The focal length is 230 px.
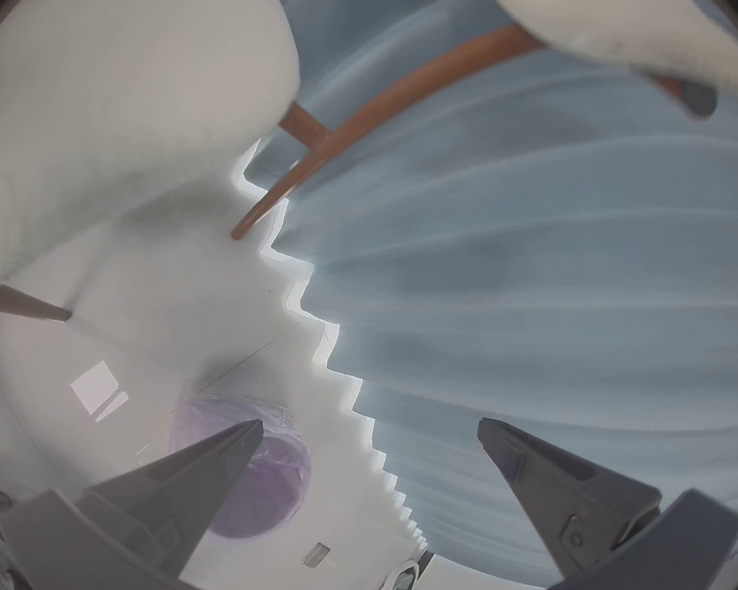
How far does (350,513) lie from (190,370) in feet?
2.79

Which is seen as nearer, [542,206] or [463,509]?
[542,206]

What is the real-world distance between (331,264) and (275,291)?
0.645 feet

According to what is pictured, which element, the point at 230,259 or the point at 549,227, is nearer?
the point at 549,227

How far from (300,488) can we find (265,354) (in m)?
0.35

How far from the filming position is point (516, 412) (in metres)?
0.38

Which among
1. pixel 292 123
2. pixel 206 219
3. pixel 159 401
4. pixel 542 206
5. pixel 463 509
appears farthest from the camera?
pixel 463 509

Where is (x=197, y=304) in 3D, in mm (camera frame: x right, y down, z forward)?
(-408, 17, 473)

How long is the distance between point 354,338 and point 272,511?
490 mm

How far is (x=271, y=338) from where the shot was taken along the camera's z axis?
611 millimetres

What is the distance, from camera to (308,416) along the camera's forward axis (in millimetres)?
662

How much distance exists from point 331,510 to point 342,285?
83.9 cm

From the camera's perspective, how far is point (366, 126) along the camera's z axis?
0.21 meters

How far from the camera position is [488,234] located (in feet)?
1.14

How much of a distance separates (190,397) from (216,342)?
146 millimetres

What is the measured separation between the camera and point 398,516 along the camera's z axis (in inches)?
36.67

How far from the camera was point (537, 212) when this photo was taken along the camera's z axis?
0.28 metres

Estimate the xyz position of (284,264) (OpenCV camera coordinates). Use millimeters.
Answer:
(-253, -93, 668)

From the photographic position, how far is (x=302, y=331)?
2.274 ft

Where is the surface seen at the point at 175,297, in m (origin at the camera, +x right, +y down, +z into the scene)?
(-0.443, -0.001, 0.433)

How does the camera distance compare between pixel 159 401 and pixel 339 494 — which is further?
pixel 339 494

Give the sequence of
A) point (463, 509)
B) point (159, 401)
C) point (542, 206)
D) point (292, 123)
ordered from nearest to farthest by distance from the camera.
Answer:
point (292, 123), point (542, 206), point (159, 401), point (463, 509)

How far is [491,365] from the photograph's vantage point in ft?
1.38
